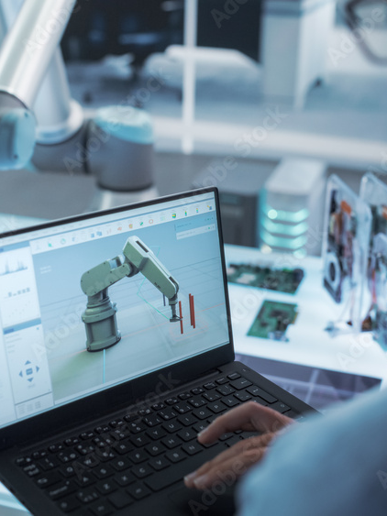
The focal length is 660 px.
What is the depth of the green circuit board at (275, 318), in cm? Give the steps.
Edge pixels: (247, 335), (296, 305)
Real size: about 12.4 cm
Size in the image = sqrt((296 - 247)^2 + (335 - 305)^2) = 57 px
Distance = focal length * real size / size in the image = 660 * 12.4 / 57 = 143.6 cm
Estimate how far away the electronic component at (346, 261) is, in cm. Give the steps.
Edge pixels: (346, 184), (340, 322)
Real size: about 30.4 cm
Size in the image = sqrt((346 - 340)^2 + (322 - 184)^2) = 138 px
Distance = focal length * real size / size in the image = 660 * 30.4 / 138 = 145.4 cm
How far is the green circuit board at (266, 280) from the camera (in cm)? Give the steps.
Edge pixels: (227, 275), (301, 281)
Real size: about 18.0 cm
Size in the image = sqrt((301 - 227)^2 + (281 - 275)^2) = 74 px
Distance = focal length * real size / size in the image = 660 * 18.0 / 74 = 160.5 cm
